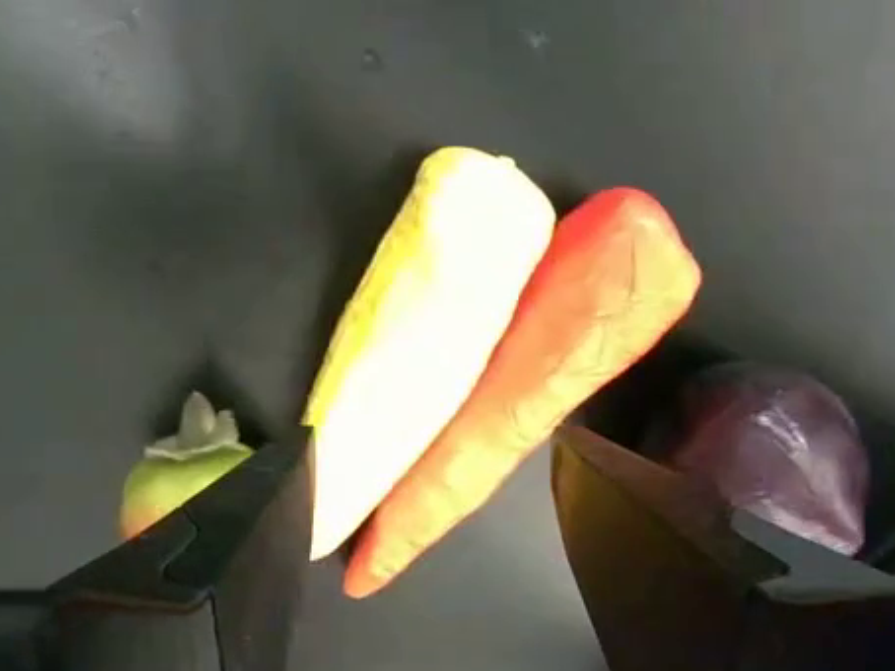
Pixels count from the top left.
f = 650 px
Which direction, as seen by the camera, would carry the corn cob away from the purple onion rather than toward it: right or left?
left
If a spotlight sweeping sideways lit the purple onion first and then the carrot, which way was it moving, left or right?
left
